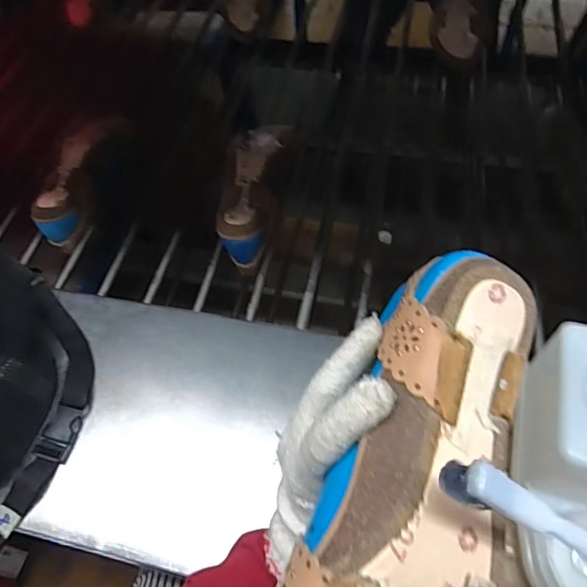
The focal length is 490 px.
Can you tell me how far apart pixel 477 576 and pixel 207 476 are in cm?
27.1

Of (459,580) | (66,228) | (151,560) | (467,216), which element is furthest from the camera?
(467,216)

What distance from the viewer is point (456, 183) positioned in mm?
993

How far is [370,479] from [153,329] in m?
0.362

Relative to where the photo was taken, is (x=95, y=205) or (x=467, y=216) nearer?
(x=95, y=205)

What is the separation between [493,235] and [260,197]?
569mm

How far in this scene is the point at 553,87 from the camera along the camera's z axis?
0.869m

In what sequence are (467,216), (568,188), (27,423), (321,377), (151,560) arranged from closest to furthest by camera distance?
(321,377) → (151,560) → (27,423) → (568,188) → (467,216)

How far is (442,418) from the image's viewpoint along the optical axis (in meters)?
0.243

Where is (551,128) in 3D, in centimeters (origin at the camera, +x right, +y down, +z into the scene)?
(45.8, -29.4, 87.8)

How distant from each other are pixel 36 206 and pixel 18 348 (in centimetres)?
25.5

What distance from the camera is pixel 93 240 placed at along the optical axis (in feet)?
2.270

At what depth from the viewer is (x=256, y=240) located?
1.988ft

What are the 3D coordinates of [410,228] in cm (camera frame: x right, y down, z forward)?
(24.5, -13.9, 104.4)

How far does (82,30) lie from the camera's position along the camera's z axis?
3.121ft

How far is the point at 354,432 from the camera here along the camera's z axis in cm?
24.5

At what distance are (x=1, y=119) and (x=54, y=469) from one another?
613 mm

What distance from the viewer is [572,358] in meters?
0.371

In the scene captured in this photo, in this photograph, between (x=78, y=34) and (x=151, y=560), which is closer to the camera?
(x=151, y=560)

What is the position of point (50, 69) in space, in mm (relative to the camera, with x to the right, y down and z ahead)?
(-459, -423, 892)

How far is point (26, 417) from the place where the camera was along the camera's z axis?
479 millimetres

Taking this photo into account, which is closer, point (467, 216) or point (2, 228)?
point (2, 228)

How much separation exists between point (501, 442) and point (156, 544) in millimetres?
310
